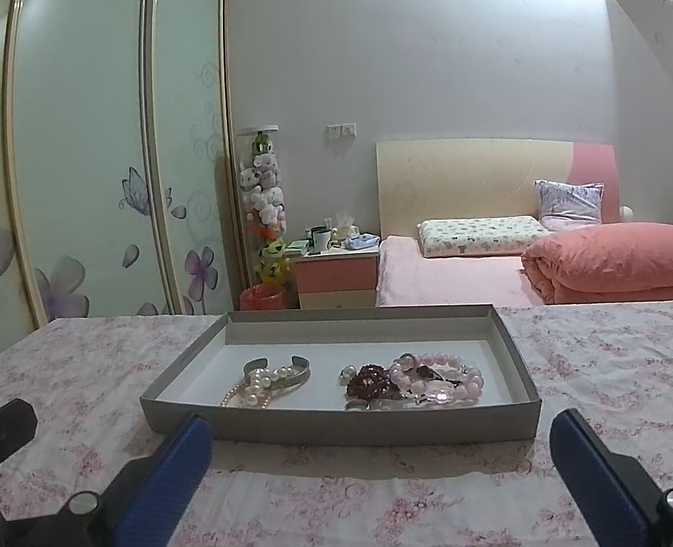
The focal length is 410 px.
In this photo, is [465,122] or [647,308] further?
[465,122]

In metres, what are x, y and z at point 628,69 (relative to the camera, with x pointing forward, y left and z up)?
(1.922, -1.821, 1.377)

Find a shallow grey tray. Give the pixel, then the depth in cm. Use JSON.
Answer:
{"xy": [344, 426], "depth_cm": 28.3}

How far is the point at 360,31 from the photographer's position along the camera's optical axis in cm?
214.3

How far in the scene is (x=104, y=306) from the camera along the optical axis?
130.7 centimetres

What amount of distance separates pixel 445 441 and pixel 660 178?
9.230ft

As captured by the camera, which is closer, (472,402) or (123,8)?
(472,402)

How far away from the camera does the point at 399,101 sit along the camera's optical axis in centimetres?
222.4

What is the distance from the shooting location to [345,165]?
2362 mm

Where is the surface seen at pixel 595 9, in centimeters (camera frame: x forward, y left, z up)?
(185.2, -158.6, 176.1)

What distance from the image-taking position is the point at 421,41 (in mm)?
2111

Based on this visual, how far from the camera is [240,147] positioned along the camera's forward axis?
233.0 cm

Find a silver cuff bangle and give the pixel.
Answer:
(286,375)

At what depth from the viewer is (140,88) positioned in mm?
1489

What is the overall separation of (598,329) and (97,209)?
1.49m

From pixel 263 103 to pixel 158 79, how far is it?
2.744ft

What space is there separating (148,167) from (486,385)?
5.456 ft

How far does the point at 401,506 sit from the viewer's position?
22.5 centimetres

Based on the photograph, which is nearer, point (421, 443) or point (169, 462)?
point (169, 462)

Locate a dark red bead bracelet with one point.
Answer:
(374, 383)
